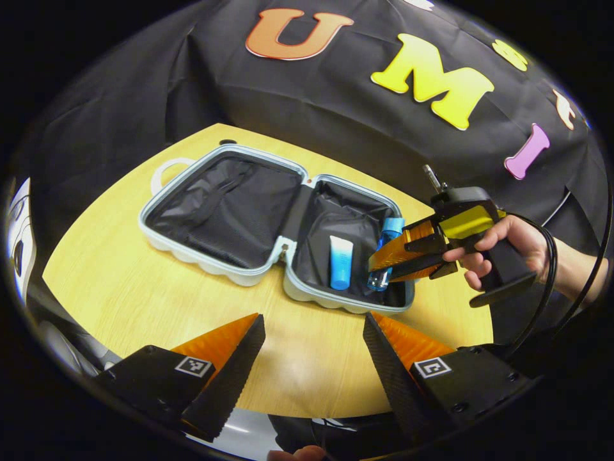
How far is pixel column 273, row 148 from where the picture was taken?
Approximately 0.575 metres
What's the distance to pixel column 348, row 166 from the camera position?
Approximately 0.647 metres
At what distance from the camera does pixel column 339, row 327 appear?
Approximately 0.279 metres
